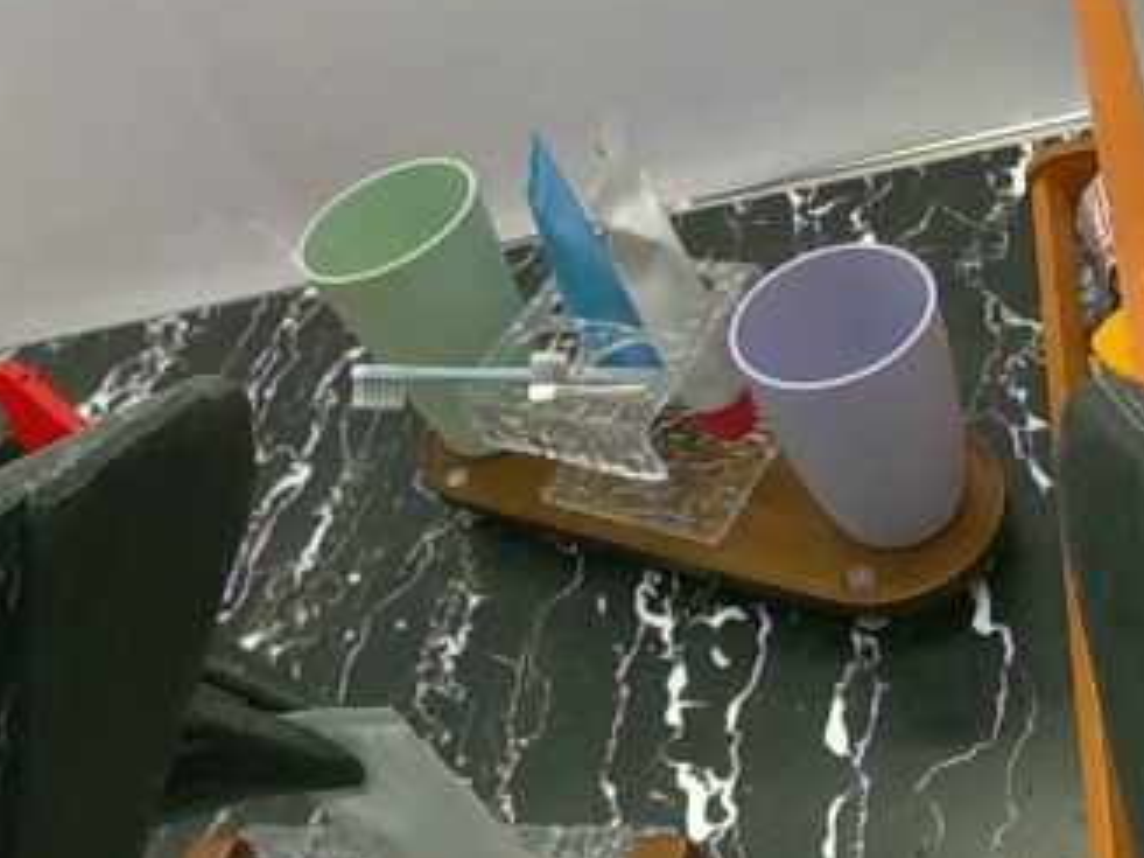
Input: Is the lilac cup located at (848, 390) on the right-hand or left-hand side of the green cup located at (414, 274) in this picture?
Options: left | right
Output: right
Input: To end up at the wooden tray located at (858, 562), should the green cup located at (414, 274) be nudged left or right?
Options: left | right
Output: right
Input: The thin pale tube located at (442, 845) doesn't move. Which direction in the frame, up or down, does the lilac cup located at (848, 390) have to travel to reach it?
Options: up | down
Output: down
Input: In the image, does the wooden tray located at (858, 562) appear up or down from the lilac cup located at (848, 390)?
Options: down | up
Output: down
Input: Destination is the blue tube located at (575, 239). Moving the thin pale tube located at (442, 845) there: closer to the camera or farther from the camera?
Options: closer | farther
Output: farther
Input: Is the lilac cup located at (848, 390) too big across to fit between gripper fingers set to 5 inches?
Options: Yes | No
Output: No
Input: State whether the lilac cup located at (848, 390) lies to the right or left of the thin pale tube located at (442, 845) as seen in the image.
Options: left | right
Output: right
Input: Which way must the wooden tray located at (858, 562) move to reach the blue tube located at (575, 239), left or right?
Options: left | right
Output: left
